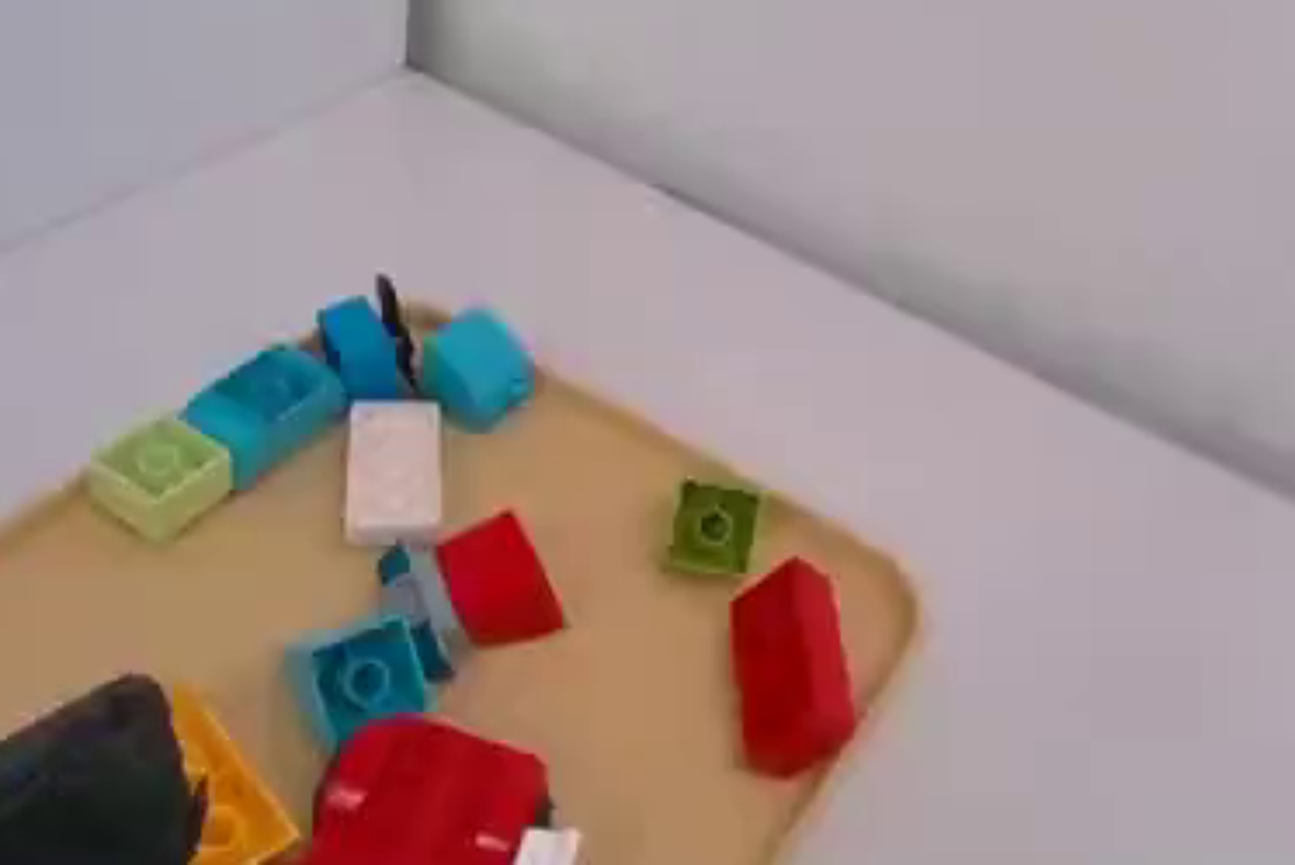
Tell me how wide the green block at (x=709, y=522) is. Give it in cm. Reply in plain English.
A gripper closing on the green block at (x=709, y=522) needs an opening of about 3.2 cm.
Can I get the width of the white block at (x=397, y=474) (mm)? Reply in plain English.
The real-world width of the white block at (x=397, y=474) is close to 34 mm.
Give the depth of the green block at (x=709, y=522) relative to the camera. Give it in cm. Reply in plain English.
The camera is separated from the green block at (x=709, y=522) by 49.8 cm.
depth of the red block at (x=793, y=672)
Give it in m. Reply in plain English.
The camera is separated from the red block at (x=793, y=672) by 0.436 m.
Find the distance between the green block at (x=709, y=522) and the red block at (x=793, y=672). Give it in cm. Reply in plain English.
The green block at (x=709, y=522) and the red block at (x=793, y=672) sit about 7.9 cm from each other.
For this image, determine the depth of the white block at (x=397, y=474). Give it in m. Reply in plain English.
The camera is separated from the white block at (x=397, y=474) by 0.487 m.
